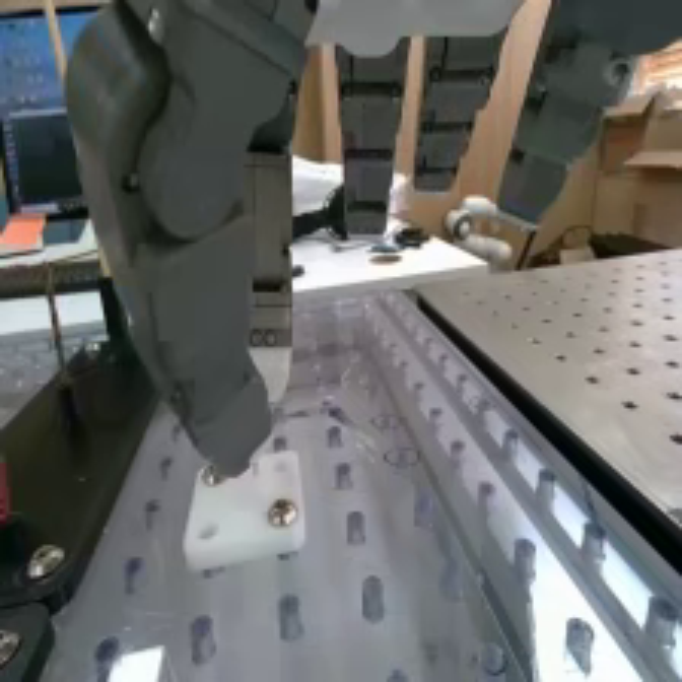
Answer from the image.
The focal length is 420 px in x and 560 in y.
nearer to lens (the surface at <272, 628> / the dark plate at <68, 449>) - The surface at <272, 628>.
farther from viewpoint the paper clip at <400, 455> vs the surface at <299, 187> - The surface at <299, 187>.
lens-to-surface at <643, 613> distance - 11.3 cm.
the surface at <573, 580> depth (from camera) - 12.2 cm.
